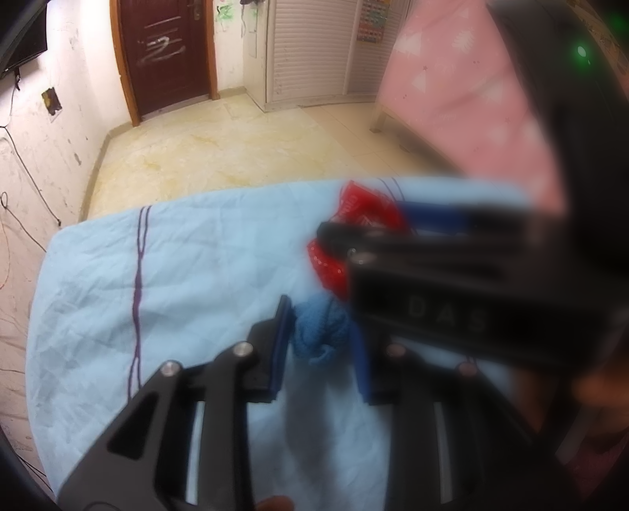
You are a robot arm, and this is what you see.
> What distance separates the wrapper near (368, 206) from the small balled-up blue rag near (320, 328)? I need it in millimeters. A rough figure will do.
They're about 76 millimetres apart.
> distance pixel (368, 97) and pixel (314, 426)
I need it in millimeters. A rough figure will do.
Looks like 2571 millimetres.
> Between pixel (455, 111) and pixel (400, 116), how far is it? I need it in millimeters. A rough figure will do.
About 421 millimetres apart.
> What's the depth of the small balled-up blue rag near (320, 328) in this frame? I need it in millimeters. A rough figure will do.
It's roughly 98 millimetres from the lens.
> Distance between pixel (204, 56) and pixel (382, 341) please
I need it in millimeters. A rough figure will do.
Close to 2487 millimetres.
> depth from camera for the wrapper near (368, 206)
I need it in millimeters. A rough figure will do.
The camera is 137 millimetres from the wrapper near (368, 206).
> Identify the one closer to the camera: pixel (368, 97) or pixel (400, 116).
Pixel (400, 116) is closest.
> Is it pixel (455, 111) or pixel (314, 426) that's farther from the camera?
I'd go with pixel (455, 111).
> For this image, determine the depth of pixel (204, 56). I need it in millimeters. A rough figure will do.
The depth is 1483 millimetres.
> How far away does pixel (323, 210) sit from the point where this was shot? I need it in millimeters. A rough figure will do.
Depth: 173 millimetres.
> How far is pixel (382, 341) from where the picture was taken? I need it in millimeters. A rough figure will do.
83 millimetres.
